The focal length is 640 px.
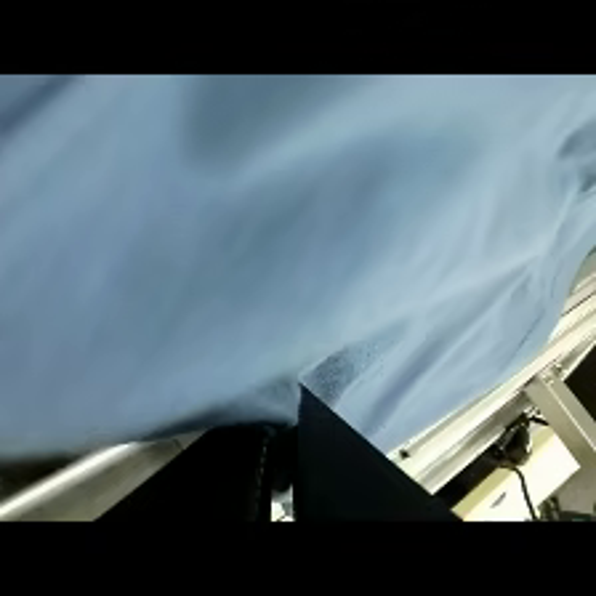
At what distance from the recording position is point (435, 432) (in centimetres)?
37.4

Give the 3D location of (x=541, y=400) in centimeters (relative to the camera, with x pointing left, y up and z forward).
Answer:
(-17.7, -6.2, 42.9)

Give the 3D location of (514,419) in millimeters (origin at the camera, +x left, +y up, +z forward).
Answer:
(-203, -95, 547)

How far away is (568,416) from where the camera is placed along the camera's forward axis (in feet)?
1.358

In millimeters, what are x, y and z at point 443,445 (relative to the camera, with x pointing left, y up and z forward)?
(-99, -82, 382)

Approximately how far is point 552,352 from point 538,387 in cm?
2.6

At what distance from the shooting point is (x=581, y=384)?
57.3cm

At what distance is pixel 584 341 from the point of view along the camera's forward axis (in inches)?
18.55

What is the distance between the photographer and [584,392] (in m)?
0.574

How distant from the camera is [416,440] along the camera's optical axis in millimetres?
365

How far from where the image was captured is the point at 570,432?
0.411 m

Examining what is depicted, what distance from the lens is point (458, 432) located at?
1.278ft

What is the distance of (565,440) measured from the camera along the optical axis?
1.352ft
